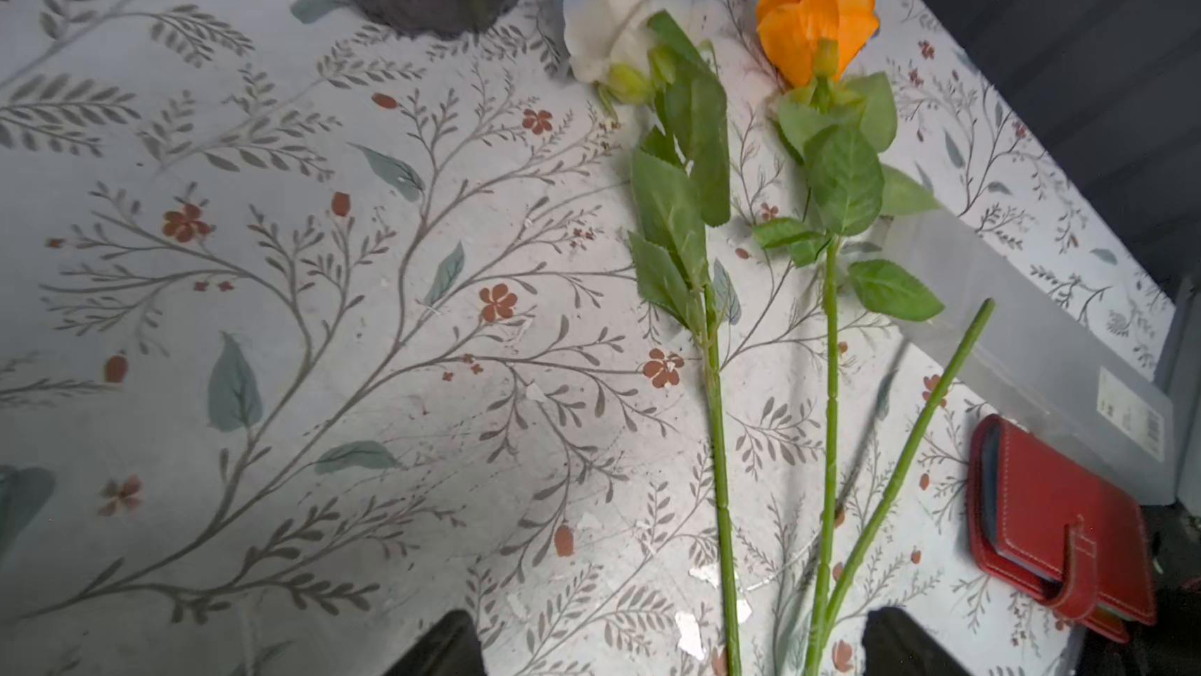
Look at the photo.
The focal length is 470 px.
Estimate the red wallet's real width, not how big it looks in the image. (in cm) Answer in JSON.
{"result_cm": 11.0}

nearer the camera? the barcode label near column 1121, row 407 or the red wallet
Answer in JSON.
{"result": "red wallet"}

